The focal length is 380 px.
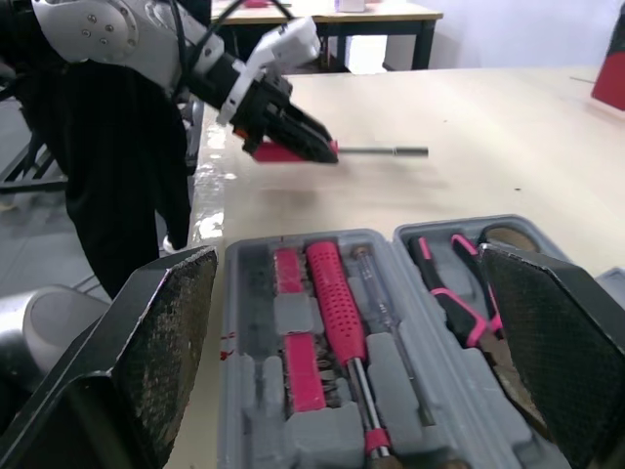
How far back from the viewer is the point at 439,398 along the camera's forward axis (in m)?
0.191

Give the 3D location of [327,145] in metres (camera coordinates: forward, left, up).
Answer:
(0.358, -0.013, 0.086)

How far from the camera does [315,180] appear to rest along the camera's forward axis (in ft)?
1.332

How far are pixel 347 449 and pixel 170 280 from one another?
14.1cm

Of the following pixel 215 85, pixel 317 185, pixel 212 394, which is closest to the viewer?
pixel 212 394

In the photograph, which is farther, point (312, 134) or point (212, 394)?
point (312, 134)

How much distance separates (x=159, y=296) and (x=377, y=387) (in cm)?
15.8

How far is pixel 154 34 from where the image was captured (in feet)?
0.949

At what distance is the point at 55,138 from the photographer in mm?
772

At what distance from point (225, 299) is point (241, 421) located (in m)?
0.081

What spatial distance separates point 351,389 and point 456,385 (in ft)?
0.180

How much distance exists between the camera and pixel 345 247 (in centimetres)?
28.0

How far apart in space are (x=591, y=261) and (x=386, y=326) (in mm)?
202

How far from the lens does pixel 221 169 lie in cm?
42.5

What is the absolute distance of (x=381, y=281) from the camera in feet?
0.846

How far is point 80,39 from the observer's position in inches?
11.09

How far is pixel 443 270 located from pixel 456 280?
0.042ft

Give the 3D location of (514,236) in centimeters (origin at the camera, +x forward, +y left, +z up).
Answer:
(29.3, -15.5, 0.0)

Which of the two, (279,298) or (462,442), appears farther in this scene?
(279,298)

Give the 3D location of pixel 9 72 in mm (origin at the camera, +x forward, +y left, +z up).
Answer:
(290, 235, 126)

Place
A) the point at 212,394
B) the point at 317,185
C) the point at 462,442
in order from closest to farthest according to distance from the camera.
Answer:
the point at 462,442 → the point at 212,394 → the point at 317,185

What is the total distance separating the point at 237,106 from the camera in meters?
0.311

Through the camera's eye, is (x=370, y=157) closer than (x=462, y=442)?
No
